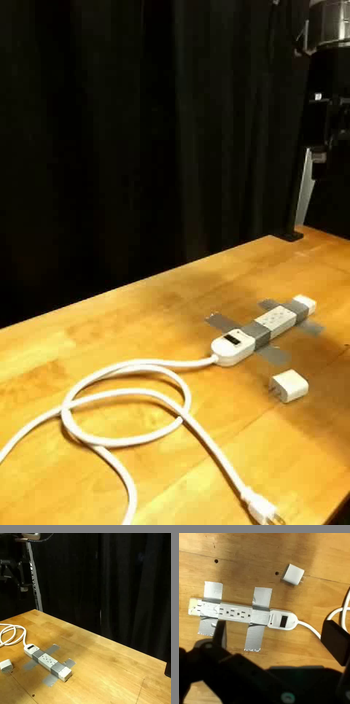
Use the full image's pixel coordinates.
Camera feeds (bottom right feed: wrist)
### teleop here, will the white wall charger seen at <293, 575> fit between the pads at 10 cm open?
Yes

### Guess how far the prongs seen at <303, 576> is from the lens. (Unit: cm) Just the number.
45.8

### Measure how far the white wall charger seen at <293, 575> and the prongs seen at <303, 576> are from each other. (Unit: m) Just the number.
0.039

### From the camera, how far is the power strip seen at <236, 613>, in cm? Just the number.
45.3

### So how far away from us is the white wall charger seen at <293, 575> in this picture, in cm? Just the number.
43.6

